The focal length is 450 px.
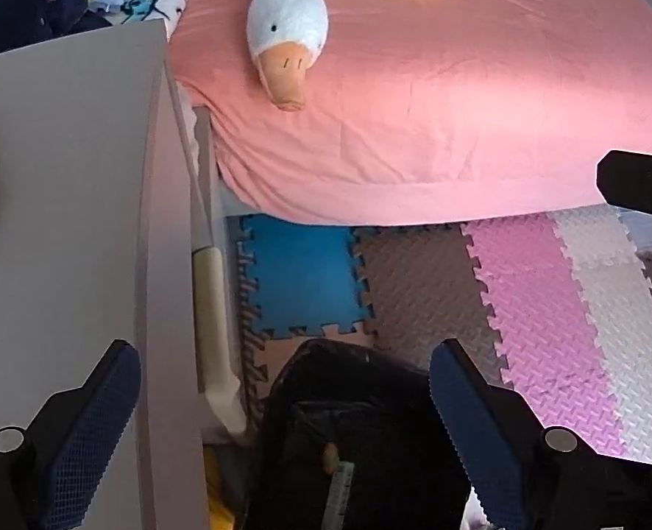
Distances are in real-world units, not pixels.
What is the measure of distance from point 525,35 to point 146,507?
1054 mm

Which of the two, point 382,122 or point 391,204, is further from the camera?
point 391,204

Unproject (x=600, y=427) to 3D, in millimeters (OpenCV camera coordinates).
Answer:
(657, 390, 887)

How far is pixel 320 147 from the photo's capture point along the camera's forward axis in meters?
0.814

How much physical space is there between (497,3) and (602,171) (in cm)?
102.5

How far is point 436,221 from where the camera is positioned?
3.566ft

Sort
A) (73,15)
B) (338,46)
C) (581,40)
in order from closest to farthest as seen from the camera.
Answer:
(73,15), (338,46), (581,40)

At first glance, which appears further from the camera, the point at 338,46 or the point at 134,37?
the point at 338,46

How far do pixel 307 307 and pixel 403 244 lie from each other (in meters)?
0.284

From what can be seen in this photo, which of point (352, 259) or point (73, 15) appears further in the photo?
point (352, 259)

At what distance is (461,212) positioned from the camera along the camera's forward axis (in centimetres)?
107.2

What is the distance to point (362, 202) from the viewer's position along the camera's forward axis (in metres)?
0.970

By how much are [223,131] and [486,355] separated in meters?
0.730

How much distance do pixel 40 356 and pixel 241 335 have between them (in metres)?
0.806

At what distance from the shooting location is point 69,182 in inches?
8.41

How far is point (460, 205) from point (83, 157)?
3.096ft

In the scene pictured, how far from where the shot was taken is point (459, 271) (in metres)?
1.073

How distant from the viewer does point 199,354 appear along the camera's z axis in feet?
1.646

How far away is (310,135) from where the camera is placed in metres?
0.788

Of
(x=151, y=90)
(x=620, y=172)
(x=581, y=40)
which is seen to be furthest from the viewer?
(x=581, y=40)

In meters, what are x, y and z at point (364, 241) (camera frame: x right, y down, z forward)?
(0.094, -0.058, 1.099)

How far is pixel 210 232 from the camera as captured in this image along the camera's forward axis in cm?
58.2

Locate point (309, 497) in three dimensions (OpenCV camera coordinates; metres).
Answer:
(-0.023, 0.436, 0.773)
